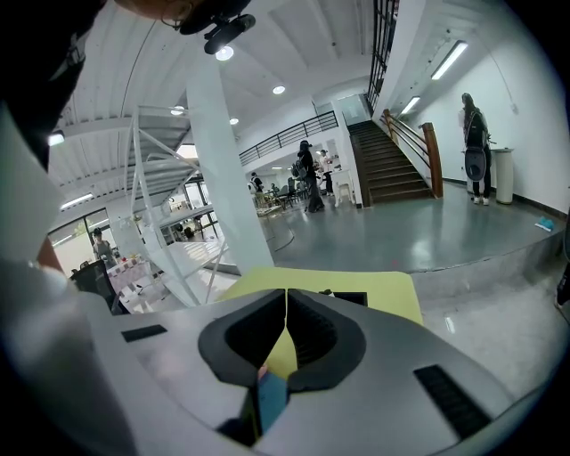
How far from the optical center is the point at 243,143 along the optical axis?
20.179 feet

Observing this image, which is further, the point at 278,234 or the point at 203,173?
the point at 278,234

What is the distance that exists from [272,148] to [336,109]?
13.601 ft

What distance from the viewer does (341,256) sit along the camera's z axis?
1.200m

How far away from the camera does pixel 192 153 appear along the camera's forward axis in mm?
3971

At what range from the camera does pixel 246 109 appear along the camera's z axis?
471.4 cm

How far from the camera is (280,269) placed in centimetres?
53.6

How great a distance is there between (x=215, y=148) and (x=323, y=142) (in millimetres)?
5137

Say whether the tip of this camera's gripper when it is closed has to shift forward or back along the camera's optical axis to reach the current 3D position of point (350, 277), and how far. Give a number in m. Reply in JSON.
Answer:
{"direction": "forward", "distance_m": 0.269}

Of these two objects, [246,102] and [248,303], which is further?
[246,102]

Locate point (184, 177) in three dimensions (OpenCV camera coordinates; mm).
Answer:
(-1145, -506, 1268)

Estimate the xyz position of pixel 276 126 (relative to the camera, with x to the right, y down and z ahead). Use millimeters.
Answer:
(-441, -4345, 5300)

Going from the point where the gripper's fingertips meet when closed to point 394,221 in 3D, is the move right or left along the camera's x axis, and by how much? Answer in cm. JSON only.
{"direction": "right", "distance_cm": 141.1}

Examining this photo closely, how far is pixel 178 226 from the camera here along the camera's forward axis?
3.982m

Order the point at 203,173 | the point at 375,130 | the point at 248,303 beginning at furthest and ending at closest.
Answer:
the point at 375,130 → the point at 203,173 → the point at 248,303

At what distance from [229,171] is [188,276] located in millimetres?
839

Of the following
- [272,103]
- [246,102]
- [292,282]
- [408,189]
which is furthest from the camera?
[272,103]

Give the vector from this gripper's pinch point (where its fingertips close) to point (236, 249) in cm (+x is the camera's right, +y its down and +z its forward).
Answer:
(-40.0, 17.0, 94.4)

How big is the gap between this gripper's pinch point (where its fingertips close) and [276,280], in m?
0.405

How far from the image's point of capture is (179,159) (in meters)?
0.831

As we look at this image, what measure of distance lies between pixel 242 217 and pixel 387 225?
65.05 inches

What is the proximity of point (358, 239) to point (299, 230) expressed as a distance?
95.0 cm

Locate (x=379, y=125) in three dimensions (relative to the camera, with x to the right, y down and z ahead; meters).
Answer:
(3.340, -3.484, 3.604)

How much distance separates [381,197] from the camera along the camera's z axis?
84.74 inches

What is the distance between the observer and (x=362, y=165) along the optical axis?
204.6cm

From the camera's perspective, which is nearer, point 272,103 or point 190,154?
point 190,154

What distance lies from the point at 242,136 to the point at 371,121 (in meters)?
5.947
